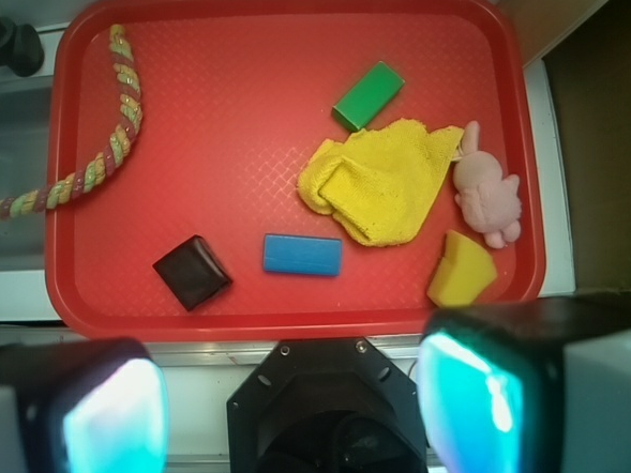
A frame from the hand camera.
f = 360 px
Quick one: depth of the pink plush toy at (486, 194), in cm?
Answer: 29.8 centimetres
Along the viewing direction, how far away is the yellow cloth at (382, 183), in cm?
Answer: 29.1 centimetres
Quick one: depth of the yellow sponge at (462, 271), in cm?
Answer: 29.2 centimetres
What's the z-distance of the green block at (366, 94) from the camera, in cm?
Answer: 30.4 centimetres
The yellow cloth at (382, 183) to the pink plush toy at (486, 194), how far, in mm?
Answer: 89 millimetres
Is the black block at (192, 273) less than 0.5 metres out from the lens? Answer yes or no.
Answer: yes
